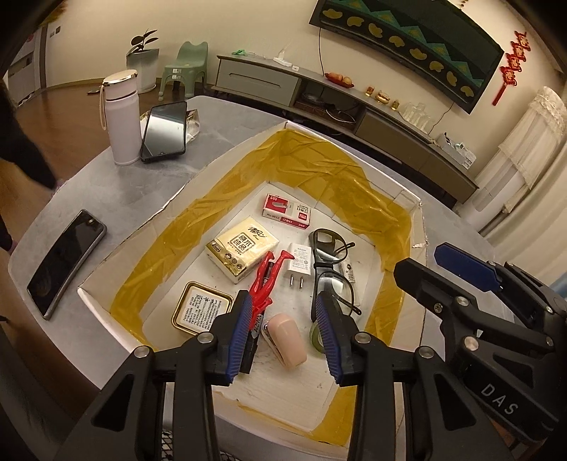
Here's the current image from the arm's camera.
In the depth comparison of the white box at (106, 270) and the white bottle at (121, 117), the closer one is the white box.
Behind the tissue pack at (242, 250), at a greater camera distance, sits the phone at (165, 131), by 0.09 m.
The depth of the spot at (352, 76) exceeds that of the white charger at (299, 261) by 1.02 m.
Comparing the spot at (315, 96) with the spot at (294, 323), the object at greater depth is the spot at (315, 96).
